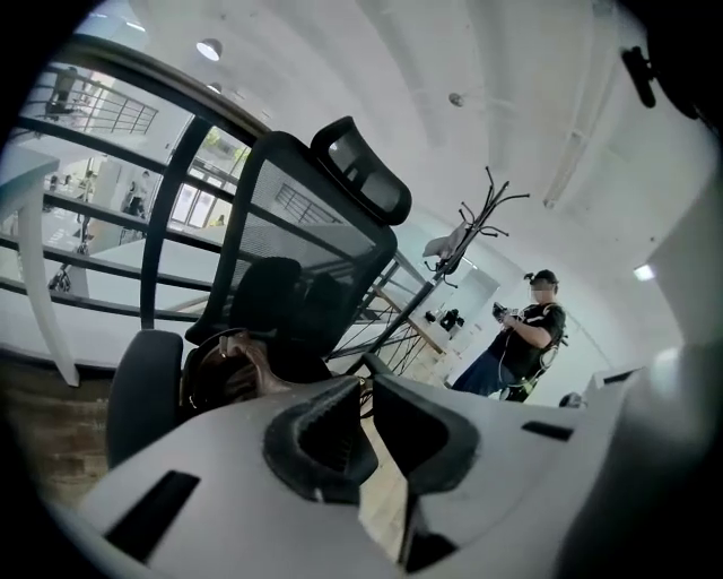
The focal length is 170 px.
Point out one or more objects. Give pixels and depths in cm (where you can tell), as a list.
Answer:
- black mesh office chair [328, 238]
- bag [227, 379]: 26.3 cm

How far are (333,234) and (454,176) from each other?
3591 mm

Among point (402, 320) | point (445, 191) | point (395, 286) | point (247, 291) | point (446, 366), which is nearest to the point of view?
point (247, 291)

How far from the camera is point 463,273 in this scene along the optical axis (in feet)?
13.041

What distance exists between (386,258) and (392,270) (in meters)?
0.818

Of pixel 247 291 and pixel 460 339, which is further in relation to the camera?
pixel 460 339

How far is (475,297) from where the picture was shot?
152.89 inches

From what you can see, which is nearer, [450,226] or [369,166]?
[369,166]

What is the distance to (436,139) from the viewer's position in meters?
2.652

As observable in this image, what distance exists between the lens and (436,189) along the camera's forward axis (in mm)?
3018

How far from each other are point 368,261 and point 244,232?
37.2 cm

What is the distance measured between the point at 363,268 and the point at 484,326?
374.5cm

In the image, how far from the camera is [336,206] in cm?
42.3

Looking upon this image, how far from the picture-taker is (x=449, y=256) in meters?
0.789

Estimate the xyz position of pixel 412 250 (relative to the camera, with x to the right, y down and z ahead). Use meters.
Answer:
(1.149, -0.874, 3.759)

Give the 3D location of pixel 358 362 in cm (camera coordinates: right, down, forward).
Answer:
(-2.4, 45.0, 99.0)

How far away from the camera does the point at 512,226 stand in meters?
2.182

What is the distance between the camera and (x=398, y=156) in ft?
10.870
